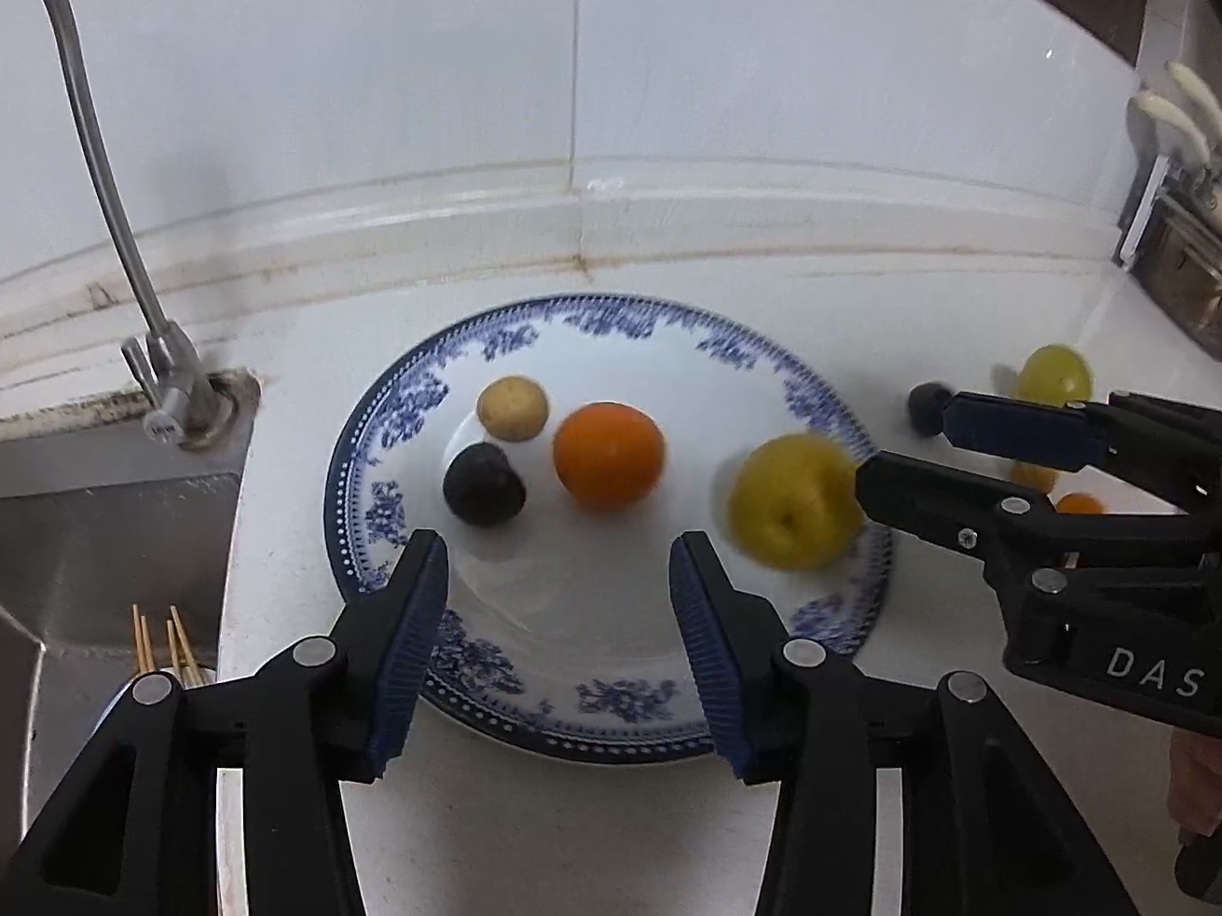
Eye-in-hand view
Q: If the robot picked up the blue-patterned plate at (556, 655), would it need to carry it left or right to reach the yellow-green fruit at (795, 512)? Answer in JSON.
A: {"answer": "right"}
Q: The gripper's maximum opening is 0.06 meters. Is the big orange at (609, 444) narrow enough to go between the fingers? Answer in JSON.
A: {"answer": true}
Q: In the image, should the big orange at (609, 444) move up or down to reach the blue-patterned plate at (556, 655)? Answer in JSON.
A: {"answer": "down"}
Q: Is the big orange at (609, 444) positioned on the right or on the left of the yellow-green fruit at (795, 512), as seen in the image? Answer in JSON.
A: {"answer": "left"}
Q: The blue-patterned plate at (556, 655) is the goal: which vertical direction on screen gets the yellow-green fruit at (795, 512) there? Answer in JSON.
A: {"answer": "down"}
